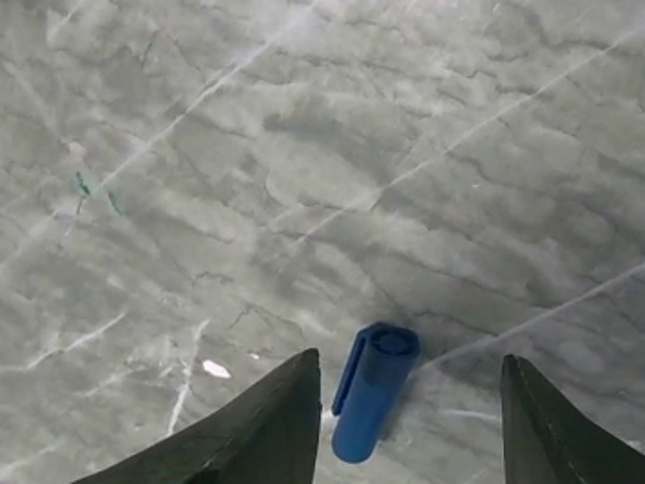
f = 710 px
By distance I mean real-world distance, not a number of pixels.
How far off is point column 321, row 127 from point column 428, row 33? Round it. Answer in a sentence.
Going straight from point column 428, row 33 to point column 321, row 127 covers 3 cm.
From the camera, how far is point column 321, row 127? Round it. Answer in a sentence.
Looking through the camera, point column 321, row 127 is about 14 cm away.
Which is closer to the camera if you compare point column 78, row 432 and point column 428, row 33? Answer in a sentence.
In this photo, of point column 78, row 432 and point column 428, row 33, the one closer to the camera is point column 428, row 33.
How far off is point column 381, row 455 from whoever took this picture? Round it. Use a full sentence.
The camera's distance to point column 381, row 455 comes out to 19 cm.
Which is farther from the spot the photo was taken from, point column 553, row 20 or point column 169, row 136? Answer in a sentence.
Seen from the camera, of point column 553, row 20 and point column 169, row 136 the further one is point column 169, row 136.
What's the range from the camera to point column 642, row 191? Round it. Tell me briefly.
Point column 642, row 191 sits 12 cm from the camera.
So how far is point column 553, row 20 from point column 381, row 455? Round it. Answer in a sentence.
The segment joining point column 553, row 20 and point column 381, row 455 has a length of 12 cm.
